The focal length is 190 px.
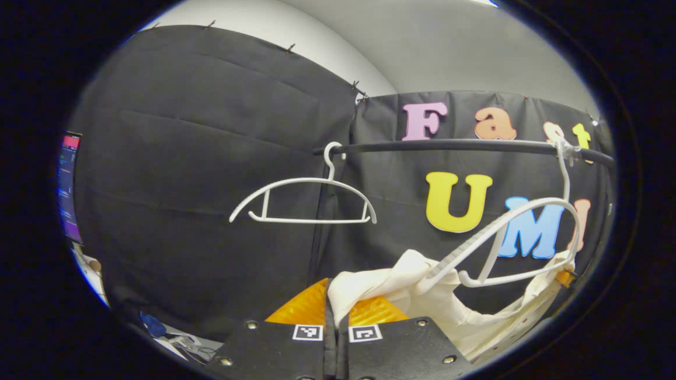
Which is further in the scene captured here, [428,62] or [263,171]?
[428,62]

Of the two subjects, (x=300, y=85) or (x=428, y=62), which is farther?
(x=428, y=62)

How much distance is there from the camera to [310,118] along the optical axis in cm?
104.2

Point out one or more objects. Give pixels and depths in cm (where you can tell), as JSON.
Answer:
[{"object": "white hanger", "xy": [489, 263]}, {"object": "cream garment", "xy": [438, 306]}, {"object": "empty hanger", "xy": [303, 198]}, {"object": "black rail", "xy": [464, 145], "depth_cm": 22.6}, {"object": "black booth wall", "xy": [208, 148], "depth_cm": 66.3}]

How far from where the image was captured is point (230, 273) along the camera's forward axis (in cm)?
73.3

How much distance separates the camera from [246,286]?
2.538 feet

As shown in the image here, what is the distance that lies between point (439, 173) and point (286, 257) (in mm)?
946

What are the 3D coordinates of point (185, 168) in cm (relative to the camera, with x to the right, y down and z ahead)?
(-64.8, -9.9, 59.7)

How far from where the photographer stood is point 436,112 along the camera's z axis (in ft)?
2.970

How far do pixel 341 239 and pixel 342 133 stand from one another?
2.512ft

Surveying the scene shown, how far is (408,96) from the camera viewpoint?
104.2 centimetres

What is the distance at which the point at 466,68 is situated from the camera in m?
1.399

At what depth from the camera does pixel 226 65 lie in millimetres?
647

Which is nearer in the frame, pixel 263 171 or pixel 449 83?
pixel 263 171

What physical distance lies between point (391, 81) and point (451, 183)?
235.4 cm

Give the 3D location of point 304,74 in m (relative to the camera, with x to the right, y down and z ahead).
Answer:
(-0.221, -0.866, 1.001)

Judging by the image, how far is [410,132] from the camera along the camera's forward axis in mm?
997

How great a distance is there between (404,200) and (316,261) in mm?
629
